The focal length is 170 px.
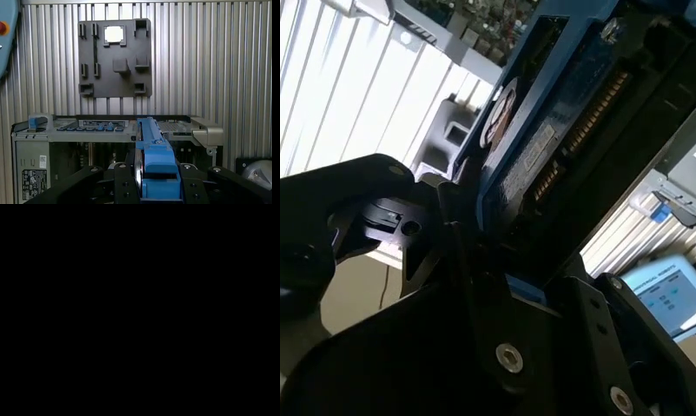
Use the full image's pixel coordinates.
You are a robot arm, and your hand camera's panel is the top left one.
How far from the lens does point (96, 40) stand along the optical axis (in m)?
0.468

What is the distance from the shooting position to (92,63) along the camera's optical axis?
1.546 feet

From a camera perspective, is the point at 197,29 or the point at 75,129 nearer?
the point at 75,129

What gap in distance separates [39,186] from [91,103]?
23.6 centimetres

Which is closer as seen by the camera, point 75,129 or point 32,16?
point 75,129

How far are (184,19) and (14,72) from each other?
51.9 cm

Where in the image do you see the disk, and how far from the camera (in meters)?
(153,145), 0.109 meters

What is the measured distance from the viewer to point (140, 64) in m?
0.471

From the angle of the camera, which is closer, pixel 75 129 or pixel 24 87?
pixel 75 129

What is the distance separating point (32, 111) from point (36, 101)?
0.104 feet

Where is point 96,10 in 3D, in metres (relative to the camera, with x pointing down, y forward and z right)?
(-0.265, 0.473, -0.115)

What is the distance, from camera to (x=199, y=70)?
0.479m

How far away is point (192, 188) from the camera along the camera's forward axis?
3.12 inches

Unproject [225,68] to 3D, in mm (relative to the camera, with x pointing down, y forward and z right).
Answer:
(-99, 479, 256)

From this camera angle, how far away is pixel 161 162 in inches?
3.79

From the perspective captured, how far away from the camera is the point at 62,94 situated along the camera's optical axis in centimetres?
48.7

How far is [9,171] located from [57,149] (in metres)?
0.279

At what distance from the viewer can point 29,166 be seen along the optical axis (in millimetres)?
329
